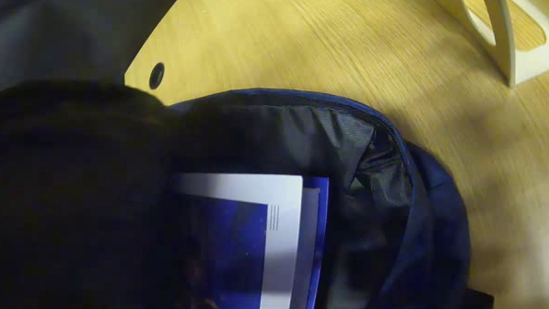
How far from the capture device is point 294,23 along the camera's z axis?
0.893ft

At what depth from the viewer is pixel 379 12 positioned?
8.30 inches

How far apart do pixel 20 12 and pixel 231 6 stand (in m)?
0.33

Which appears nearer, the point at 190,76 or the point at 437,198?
the point at 437,198

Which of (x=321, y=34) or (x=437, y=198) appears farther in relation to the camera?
(x=321, y=34)

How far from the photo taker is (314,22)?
0.841ft

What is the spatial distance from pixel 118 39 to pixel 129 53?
55 mm

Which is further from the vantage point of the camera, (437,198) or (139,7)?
(139,7)

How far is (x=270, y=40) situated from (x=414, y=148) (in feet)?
0.63

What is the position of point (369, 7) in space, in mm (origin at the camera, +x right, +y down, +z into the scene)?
(88, -142, 217)

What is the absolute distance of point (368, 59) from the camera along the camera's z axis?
0.717 feet

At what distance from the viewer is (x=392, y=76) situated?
0.670 feet

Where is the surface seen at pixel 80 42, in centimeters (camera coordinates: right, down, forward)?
(-32.7, -25.0, 42.5)

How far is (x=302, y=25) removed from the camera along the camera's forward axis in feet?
0.87

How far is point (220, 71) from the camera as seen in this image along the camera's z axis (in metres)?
0.35

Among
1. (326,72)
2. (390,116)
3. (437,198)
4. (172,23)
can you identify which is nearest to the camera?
(437,198)

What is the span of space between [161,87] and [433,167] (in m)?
0.42

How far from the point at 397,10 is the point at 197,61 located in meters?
0.28

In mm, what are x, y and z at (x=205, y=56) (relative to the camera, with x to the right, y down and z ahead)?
(-83, -150, 373)

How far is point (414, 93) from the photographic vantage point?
0.628ft

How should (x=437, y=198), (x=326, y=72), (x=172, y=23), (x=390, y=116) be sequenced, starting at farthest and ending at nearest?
1. (x=172, y=23)
2. (x=326, y=72)
3. (x=390, y=116)
4. (x=437, y=198)

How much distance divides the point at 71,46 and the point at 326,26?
17.56 inches

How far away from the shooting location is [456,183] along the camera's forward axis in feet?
0.54
